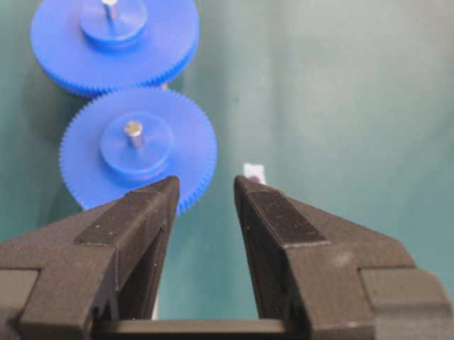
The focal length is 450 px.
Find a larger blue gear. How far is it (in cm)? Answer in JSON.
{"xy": [93, 56], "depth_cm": 40.0}
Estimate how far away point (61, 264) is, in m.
0.09
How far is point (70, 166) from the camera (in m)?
0.35
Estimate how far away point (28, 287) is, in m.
0.09
